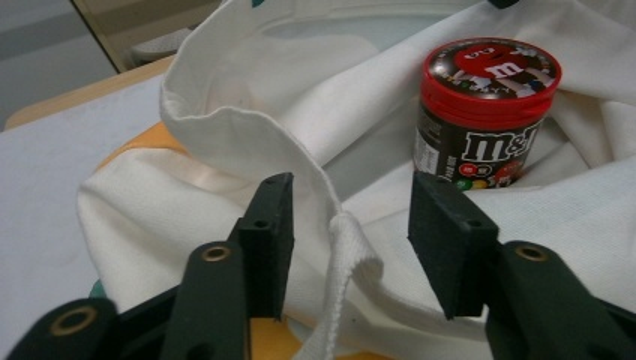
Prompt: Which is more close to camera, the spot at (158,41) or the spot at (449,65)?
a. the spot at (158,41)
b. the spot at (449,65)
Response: b.

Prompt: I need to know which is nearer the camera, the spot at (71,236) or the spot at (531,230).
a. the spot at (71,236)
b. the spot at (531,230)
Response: b.

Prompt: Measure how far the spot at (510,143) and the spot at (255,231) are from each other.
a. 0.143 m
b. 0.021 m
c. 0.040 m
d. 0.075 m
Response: a.

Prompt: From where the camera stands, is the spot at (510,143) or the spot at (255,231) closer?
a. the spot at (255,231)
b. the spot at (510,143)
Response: a.

